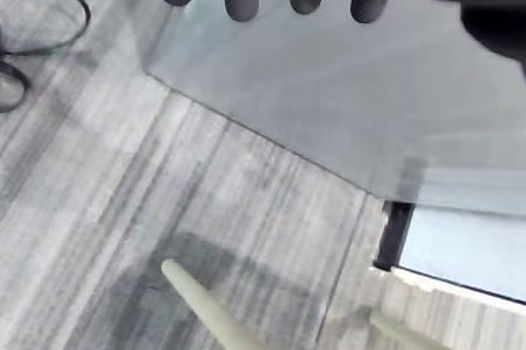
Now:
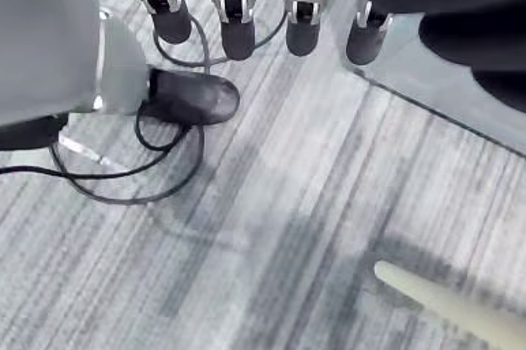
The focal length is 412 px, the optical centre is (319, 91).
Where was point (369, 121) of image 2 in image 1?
[168, 127]
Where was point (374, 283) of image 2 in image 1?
[160, 280]
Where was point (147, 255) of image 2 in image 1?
out of view
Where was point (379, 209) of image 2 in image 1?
[171, 210]
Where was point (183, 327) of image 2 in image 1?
out of view
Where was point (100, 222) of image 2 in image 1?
out of view
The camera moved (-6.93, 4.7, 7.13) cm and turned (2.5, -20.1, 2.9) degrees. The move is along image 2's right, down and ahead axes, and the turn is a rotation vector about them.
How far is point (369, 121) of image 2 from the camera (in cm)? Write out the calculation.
Same point in image 1: (168, 127)
Lens distortion: small
With the camera's turn undone = (168, 127) rotated by (-2.5, 20.1, -2.9) degrees = (321, 146)
Parallax in x = 321 − 369 = -48 px
Pixels from centre = 321 − 319 = 2 px
Depth = (focal length × move right − pixels from centre × move ahead) / parallax = (412 × (-6.93) − 2 × 7.13) / (-48) = (-2855.16 − 14.26) / (-48) = -2869.42 / (-48) = 59.8 cm
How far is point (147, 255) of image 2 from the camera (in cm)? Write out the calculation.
Same point in image 1: out of view, so can't triangulate
Estimated depth ≈ 51.5 cm
